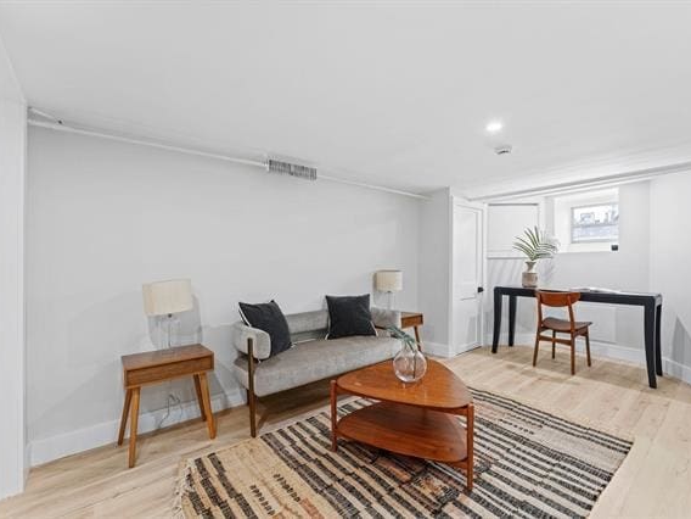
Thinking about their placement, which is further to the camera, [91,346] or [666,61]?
[91,346]

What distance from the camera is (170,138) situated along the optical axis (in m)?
2.70

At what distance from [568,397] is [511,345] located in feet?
5.86

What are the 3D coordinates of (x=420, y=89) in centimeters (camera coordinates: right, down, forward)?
(42, -95, 190)

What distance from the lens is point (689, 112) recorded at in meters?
2.11

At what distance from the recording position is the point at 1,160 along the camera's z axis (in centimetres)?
197

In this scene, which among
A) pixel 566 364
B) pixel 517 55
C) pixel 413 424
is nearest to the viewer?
pixel 517 55

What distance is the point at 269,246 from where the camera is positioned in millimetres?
3390

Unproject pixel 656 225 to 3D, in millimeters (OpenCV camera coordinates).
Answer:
(3616, -387, 3850)

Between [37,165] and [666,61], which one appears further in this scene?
[37,165]

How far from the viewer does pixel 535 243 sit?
467cm

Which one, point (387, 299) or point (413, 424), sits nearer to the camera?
point (413, 424)

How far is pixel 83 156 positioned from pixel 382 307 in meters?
3.33

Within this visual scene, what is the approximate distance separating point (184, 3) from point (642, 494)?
126 inches

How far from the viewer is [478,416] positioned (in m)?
2.73

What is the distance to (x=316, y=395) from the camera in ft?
10.7

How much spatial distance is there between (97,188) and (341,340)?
7.63 feet

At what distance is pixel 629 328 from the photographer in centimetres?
418

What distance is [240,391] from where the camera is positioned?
10.3ft

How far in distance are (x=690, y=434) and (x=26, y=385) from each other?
180 inches

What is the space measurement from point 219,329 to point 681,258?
4.75m

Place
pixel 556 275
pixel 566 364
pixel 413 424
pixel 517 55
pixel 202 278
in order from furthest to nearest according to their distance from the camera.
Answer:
1. pixel 556 275
2. pixel 566 364
3. pixel 202 278
4. pixel 413 424
5. pixel 517 55

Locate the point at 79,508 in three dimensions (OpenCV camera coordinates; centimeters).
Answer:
(-139, 131, 184)
